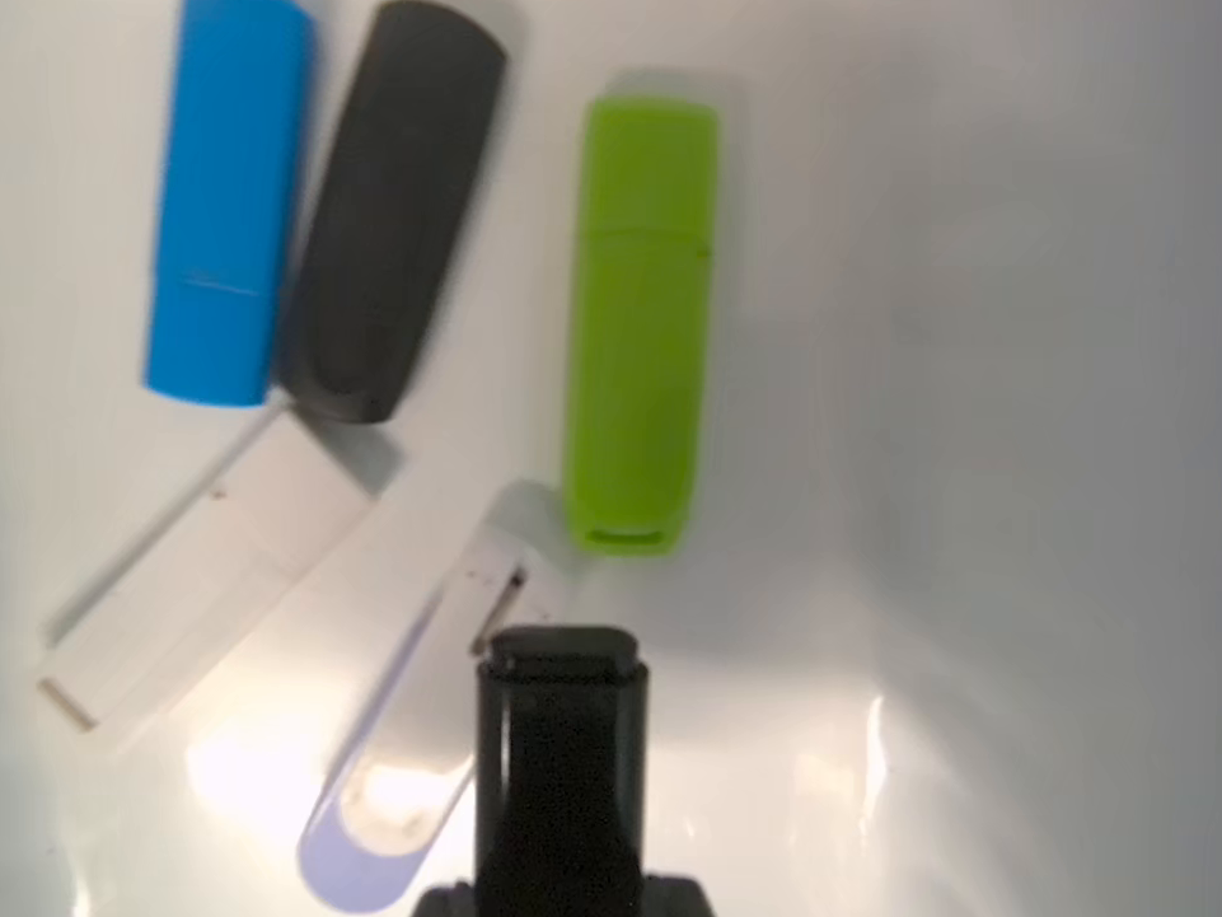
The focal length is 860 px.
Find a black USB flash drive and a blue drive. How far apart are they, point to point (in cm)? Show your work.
Black USB flash drive: at (560, 781), depth ≈ 8.1 cm
Blue drive: at (229, 186), depth ≈ 11.5 cm
Difference in the image plane ≈ 7.7 cm
Depth difference = 11.5 - 8.1 = 3.4 cm
Distance = √(difference in the image plane² + depth difference²) = √(7.7² + 3.4²) = 8.4 cm
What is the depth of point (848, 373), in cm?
13.0
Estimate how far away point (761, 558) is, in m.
0.136
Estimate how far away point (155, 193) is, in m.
0.122
